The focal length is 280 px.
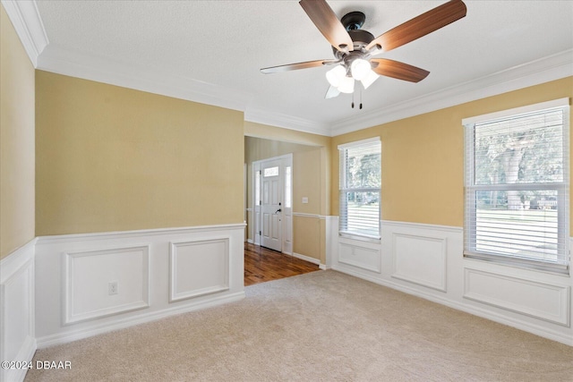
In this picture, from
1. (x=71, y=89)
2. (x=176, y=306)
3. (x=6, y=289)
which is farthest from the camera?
(x=176, y=306)

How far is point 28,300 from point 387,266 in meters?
3.77

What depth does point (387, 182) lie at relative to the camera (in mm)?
3875

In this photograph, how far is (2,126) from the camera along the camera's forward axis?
1564 millimetres

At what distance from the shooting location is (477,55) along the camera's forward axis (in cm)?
238

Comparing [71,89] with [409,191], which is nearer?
[71,89]

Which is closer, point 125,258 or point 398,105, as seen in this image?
point 125,258

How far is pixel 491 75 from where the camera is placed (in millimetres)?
2756

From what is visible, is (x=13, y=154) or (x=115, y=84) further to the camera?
(x=115, y=84)

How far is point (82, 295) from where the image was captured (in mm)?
2449

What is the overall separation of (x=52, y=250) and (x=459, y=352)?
3.44 metres

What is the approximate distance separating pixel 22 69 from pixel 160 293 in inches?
85.7

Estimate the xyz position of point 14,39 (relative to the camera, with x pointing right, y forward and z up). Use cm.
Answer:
(-174, 178, 97)

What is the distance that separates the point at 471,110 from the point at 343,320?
8.55ft

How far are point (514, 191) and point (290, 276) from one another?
2.95 m

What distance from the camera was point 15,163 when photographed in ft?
5.91

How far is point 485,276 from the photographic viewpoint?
2891 mm

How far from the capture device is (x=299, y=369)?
6.60 feet

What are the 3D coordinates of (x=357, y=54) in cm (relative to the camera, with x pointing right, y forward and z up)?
(47, 183, 90)

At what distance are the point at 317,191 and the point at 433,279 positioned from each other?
229cm

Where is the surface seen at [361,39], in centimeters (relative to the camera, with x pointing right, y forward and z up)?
(49, 181, 99)

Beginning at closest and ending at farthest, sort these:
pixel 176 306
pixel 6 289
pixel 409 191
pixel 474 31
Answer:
pixel 6 289 < pixel 474 31 < pixel 176 306 < pixel 409 191

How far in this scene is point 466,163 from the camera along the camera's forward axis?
10.0 feet
